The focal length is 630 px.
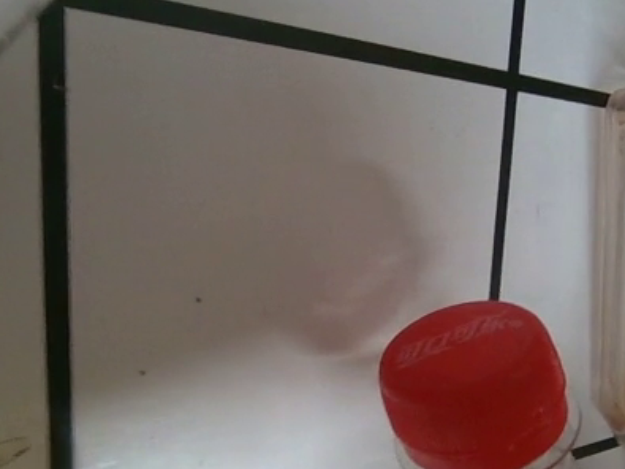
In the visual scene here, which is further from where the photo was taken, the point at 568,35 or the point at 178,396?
the point at 568,35

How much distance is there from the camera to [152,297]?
107mm

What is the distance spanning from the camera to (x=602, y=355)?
6.97 inches

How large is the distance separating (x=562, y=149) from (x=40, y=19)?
0.122 m

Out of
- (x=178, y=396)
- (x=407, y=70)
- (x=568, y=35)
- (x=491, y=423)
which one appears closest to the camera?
(x=491, y=423)

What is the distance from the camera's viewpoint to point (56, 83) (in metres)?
0.097

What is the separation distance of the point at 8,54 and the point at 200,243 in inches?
1.59

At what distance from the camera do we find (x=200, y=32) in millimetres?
108

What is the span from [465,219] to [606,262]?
57 millimetres

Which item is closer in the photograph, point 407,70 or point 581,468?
point 407,70

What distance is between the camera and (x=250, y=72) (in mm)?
114

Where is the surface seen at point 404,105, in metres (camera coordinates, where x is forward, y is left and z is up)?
(0.132, -0.019, 0.026)

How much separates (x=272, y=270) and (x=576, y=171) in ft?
0.300

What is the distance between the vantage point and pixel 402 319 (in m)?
0.137

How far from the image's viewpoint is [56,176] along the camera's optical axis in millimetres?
98

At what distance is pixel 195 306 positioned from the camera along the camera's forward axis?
0.365 ft

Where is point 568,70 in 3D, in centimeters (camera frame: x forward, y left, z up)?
(15.8, -6.4, 4.1)

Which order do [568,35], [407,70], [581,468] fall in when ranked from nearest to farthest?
[407,70] → [568,35] → [581,468]

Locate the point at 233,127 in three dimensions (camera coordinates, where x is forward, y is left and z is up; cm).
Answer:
(11.3, 1.4, 1.8)

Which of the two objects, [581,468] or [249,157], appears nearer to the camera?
[249,157]

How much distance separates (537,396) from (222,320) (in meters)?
0.056

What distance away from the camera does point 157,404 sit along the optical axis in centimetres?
10.9

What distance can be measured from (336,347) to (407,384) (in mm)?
32
